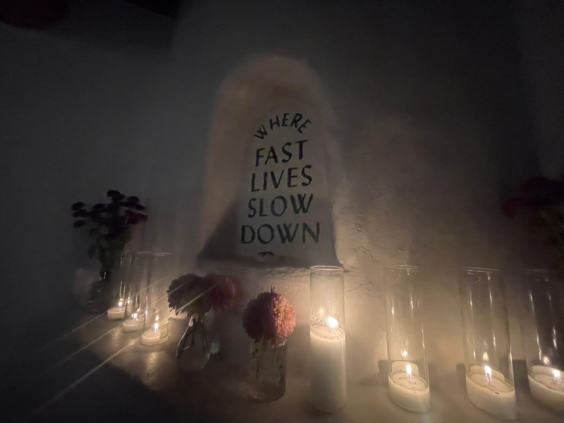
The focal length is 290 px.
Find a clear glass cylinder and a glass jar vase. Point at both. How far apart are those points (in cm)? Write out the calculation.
Clear glass cylinder: pixel (405, 340), depth ≈ 51.5 cm
Glass jar vase: pixel (268, 370), depth ≈ 52.0 cm
Difference across the image ≈ 24.8 cm
Depth difference = 52.0 − 51.5 = 0.5 cm
Distance = √(difference across the image² + depth difference²) = √(24.8² + 0.5²) = 24.8 cm
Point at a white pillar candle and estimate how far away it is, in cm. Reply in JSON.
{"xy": [327, 366], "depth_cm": 48.4}
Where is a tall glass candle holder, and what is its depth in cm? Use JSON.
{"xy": [326, 337], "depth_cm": 50.0}
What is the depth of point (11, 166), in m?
0.871
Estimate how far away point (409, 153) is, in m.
0.594
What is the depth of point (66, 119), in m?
0.954
